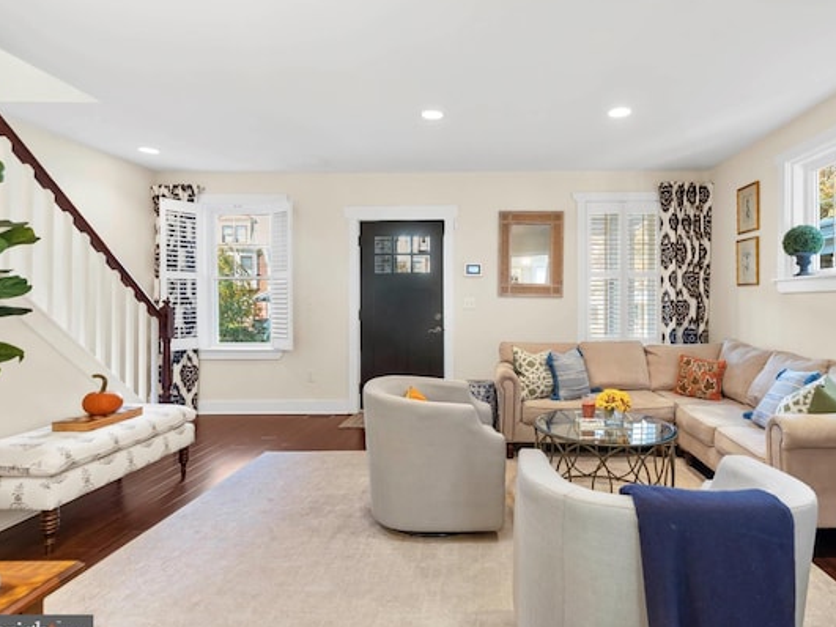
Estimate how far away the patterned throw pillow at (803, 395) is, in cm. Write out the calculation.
Endpoints: (774, 414), (824, 384)
Real size ≈ 31.9 cm
Apparent size = √((824 - 774)² + (414 - 384)²) = 58 px
Focal length ≈ 510 px
Distance = focal length · real size / apparent size = 510 · 31.9 / 58 = 280.5 cm
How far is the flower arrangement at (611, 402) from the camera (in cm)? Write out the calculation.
Endpoints: (595, 398), (631, 402)
Real size ≈ 22.1 cm
Apparent size = √((631 - 595)² + (402 - 398)²) = 36 px
Distance = focal length · real size / apparent size = 510 · 22.1 / 36 = 313.1 cm
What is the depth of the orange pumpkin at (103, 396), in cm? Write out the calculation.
Endpoints: (100, 373), (100, 418)
Real size ≈ 26.7 cm
Apparent size = 418 - 373 = 45 px
Distance = focal length · real size / apparent size = 510 · 26.7 / 45 = 302.6 cm
